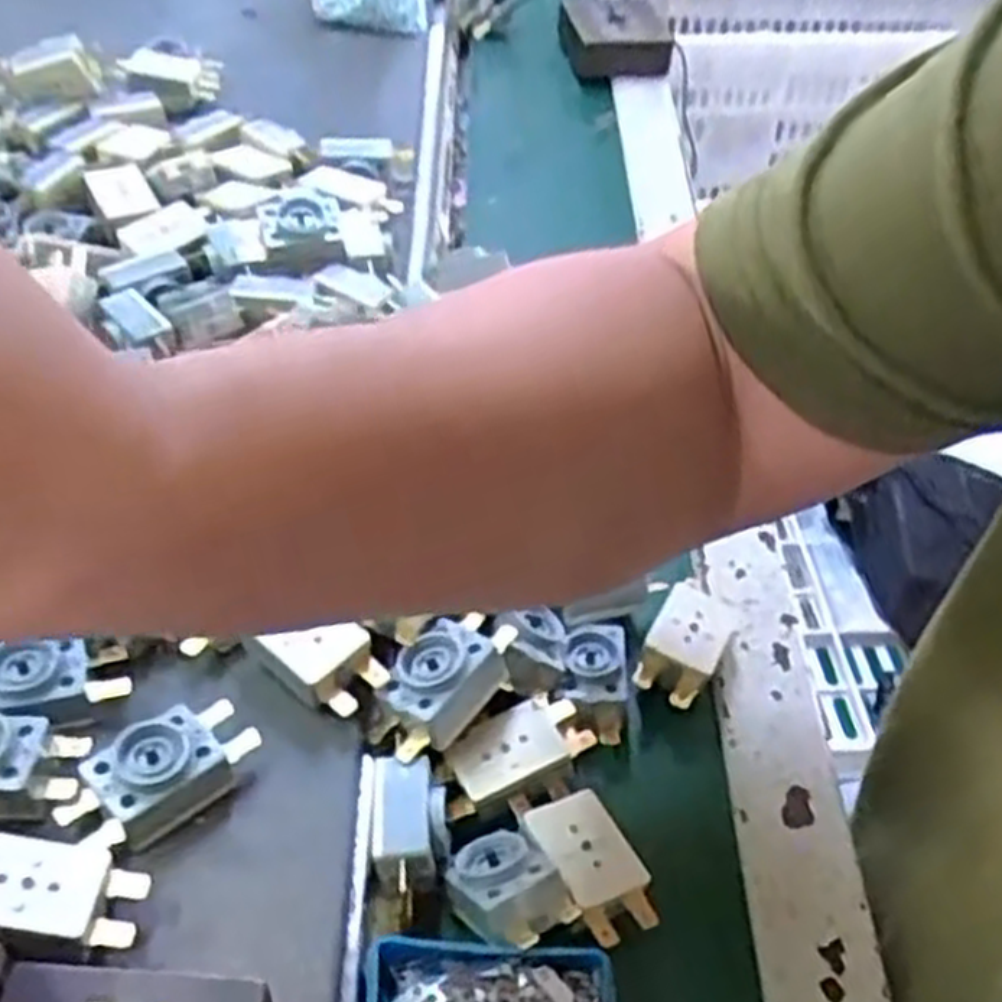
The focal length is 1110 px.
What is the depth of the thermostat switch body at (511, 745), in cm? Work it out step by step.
Edge pixels: (468, 799), (594, 734)
Real size ≈ 4.8 cm
Size in the image = sqrt((594 - 468)^2 + (799 - 734)^2) = 142 px
Distance from the camera = focal length * real size / size in the image = 1110 * 4.8 / 142 = 37.5 cm
